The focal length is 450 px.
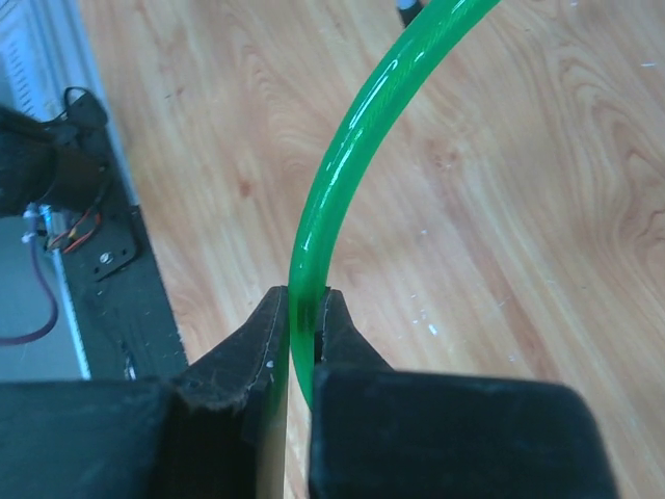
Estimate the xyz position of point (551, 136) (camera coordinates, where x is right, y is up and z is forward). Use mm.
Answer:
(147, 76, 303)

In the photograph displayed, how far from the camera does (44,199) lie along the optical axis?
39.1 centimetres

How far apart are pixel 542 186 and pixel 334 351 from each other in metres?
0.26

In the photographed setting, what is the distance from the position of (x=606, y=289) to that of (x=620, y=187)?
6.5 centimetres

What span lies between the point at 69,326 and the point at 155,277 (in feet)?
0.41

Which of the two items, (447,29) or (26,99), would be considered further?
(26,99)

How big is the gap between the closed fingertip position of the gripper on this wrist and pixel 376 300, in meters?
0.20

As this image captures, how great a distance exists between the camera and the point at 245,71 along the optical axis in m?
0.40

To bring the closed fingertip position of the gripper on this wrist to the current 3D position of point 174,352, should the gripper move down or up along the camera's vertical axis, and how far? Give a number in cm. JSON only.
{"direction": "down", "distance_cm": 7.7}

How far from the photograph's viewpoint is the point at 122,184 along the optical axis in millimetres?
444

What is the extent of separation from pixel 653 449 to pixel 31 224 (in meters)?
0.59

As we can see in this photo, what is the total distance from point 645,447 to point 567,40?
0.26 meters

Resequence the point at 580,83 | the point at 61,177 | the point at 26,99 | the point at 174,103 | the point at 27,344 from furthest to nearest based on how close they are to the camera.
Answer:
the point at 26,99, the point at 27,344, the point at 174,103, the point at 61,177, the point at 580,83

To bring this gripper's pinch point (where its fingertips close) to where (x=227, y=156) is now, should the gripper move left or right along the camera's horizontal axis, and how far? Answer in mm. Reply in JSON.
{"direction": "left", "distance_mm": 85}

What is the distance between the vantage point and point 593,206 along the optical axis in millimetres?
290

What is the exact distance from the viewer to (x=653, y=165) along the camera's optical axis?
11.04 inches

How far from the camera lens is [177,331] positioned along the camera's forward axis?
0.40 meters

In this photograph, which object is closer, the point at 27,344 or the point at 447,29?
the point at 447,29

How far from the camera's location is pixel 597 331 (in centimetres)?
28.3

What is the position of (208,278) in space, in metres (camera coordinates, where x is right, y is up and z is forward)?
(-0.112, -0.026, 0.396)

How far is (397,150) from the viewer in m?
0.34

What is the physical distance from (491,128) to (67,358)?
1.488 ft

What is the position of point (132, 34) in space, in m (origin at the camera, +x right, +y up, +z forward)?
(-0.214, 0.229, 0.463)

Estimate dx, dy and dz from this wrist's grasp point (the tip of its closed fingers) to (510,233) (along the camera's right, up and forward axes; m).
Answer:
(0.132, 0.028, 0.158)

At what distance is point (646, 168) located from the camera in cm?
28.1

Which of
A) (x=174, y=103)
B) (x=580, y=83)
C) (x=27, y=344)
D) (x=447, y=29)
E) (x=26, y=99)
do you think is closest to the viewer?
(x=447, y=29)

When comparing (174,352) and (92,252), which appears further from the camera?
(92,252)
